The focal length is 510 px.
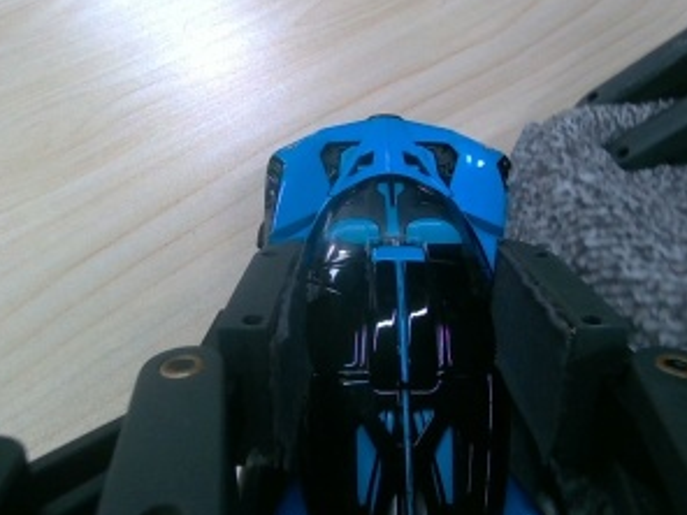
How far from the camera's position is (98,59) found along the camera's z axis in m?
0.194

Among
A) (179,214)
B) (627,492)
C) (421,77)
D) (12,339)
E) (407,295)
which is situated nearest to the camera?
(627,492)

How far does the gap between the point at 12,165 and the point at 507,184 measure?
15.7 centimetres

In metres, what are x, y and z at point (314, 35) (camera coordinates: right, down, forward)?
(-0.012, -0.089, 0.201)

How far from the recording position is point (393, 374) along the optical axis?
85 millimetres

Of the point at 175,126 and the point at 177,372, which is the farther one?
the point at 175,126

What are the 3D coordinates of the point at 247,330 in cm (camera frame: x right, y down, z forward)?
(-1.3, 1.0, 6.9)

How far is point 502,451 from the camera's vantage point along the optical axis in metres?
0.083

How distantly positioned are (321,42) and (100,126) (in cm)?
8.9

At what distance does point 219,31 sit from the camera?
0.665ft

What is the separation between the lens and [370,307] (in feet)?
0.298

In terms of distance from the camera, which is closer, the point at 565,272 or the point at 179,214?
the point at 565,272

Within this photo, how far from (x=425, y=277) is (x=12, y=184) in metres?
0.144

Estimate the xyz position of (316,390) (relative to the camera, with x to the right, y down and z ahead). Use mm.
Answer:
(-5, 23, 86)

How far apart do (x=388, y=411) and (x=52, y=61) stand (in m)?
0.191

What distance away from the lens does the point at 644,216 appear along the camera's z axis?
0.103 metres

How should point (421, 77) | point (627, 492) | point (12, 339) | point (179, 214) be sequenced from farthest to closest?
point (421, 77) → point (179, 214) → point (12, 339) → point (627, 492)

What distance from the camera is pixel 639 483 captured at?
0.199ft

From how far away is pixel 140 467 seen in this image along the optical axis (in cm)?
5.2

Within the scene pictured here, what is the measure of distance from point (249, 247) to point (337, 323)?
69 millimetres

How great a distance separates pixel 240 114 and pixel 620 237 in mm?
131

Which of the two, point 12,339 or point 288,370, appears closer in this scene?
point 288,370

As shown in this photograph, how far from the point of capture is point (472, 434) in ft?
0.273
